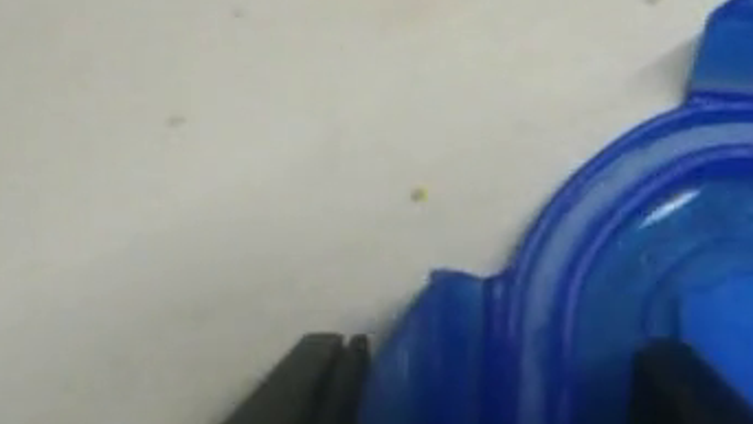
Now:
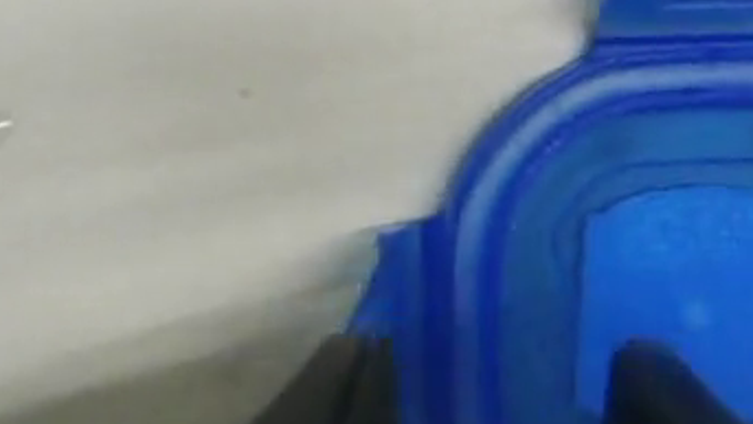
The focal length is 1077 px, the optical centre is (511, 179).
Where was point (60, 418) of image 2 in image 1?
out of view
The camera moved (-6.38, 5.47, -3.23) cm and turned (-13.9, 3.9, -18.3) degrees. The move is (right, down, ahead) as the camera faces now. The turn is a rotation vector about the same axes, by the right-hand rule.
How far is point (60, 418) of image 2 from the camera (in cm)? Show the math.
In image 1: out of view, so can't triangulate
Depth ~ 15.5 cm
